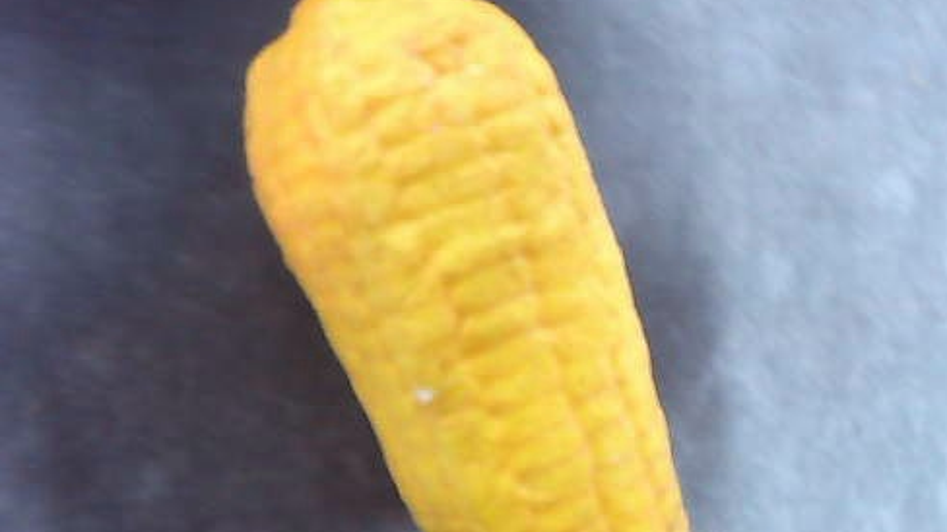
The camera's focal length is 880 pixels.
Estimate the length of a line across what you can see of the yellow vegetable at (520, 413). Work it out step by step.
True size ≈ 3.8 cm
Edges: (391, 471), (650, 356)
Size in pixels = sqrt((650 - 391)^2 + (471 - 356)^2) = 283 px
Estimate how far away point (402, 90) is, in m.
0.100
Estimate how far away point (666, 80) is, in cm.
17.1
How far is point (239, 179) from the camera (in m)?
0.142
